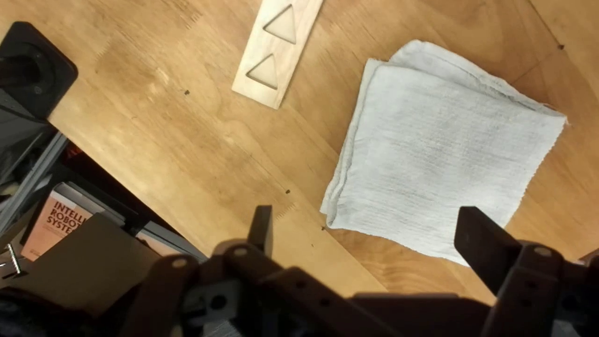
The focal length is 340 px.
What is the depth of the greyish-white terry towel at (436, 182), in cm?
36.8
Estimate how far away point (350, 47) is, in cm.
35.1
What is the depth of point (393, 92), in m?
0.350
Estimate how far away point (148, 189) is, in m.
0.431
